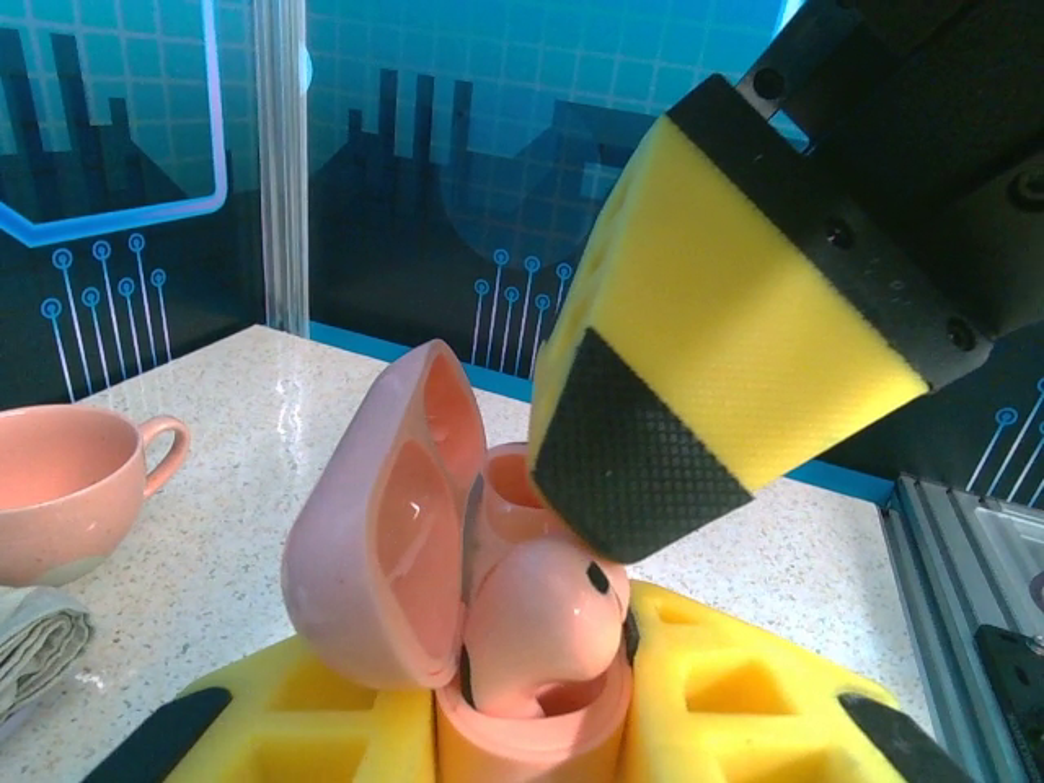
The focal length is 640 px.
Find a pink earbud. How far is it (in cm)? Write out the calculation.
Location: (545, 619)
Edges: (526, 716), (560, 538)
Size in the image = √((560 − 526)² + (716 − 538)²) = 181 px
Physical size ≈ 1.9 cm
Depth = focal length × physical size / size in the image = 640 × 1.9 / 181 = 6.7 cm
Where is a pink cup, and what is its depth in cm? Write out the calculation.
Location: (92, 464)
Edges: (94, 408), (94, 566)
Size in the image = 566 − 408 = 158 px
Physical size ≈ 10.4 cm
Depth = focal length × physical size / size in the image = 640 × 10.4 / 158 = 42.1 cm
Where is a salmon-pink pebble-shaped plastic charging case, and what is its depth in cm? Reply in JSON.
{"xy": [376, 563], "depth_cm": 5.5}
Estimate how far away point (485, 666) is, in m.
0.07
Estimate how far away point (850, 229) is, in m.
0.09
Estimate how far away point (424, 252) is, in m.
0.73
